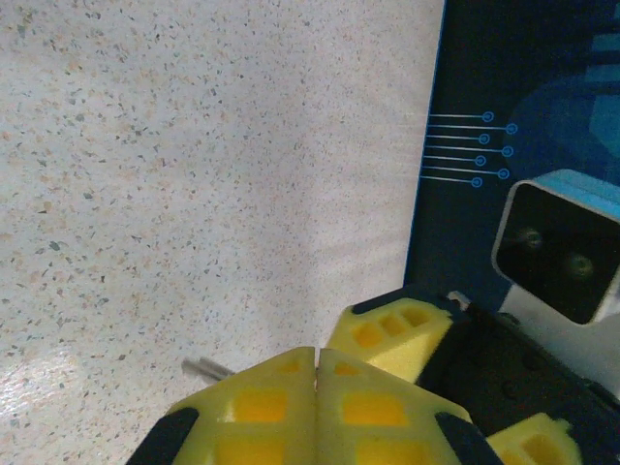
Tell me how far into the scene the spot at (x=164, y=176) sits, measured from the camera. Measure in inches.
8.2 inches.
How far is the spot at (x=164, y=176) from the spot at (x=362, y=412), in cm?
17.8 centimetres.
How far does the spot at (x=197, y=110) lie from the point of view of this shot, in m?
0.220 metres.
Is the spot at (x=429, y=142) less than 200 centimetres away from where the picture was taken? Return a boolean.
True
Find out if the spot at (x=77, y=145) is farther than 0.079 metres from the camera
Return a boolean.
True
